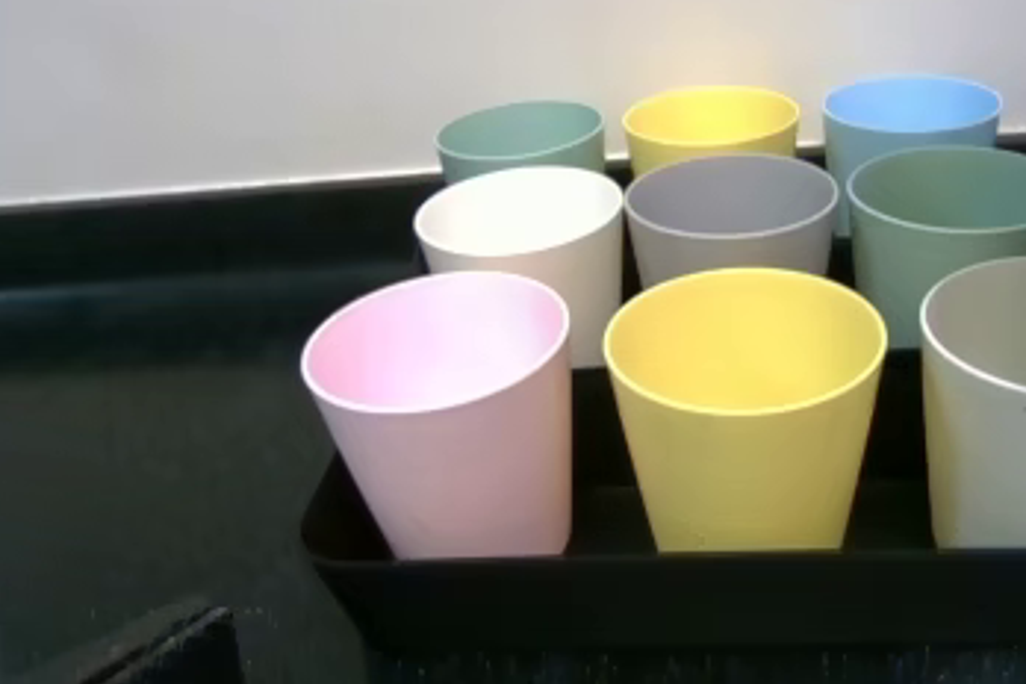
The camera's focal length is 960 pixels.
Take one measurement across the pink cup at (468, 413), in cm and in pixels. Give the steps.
Physical size ≈ 7.0 cm
Endpoints: (327, 417), (571, 411)
Size in the image = √((571 - 327)² + (417 - 411)²) = 244 px
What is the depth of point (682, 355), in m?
0.303
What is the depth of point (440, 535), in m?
0.280
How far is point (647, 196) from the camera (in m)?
0.376
